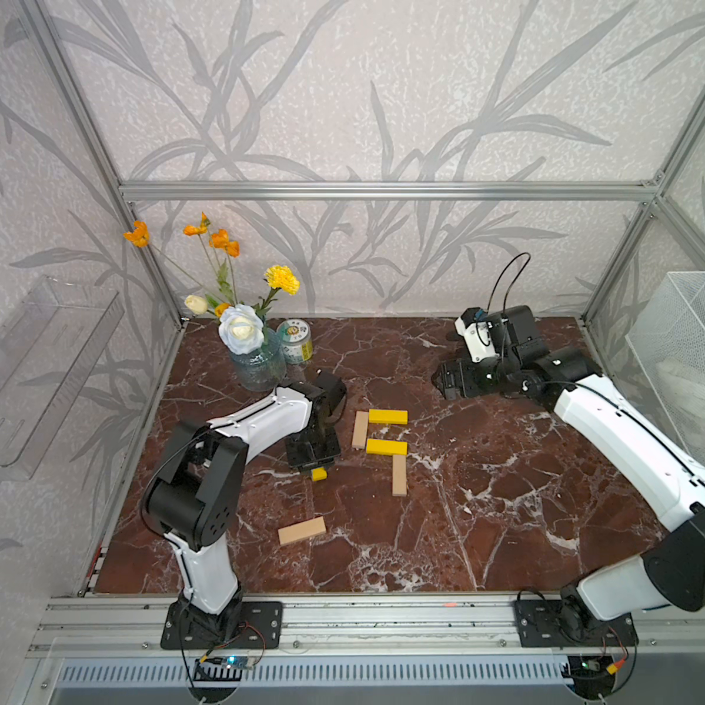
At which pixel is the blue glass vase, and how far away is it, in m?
(253, 371), 1.086 m
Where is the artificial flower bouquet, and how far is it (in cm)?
(242, 330), 75.6 cm
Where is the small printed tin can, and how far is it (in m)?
(294, 336), 1.076 m
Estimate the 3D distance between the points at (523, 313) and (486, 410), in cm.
46.9
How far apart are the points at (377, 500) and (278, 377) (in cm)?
38.4
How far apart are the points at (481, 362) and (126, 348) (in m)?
0.831
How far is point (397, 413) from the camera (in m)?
1.024
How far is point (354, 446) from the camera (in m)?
0.970
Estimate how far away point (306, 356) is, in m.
1.127
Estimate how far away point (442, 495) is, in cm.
90.5
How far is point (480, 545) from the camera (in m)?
0.842
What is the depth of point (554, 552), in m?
0.837
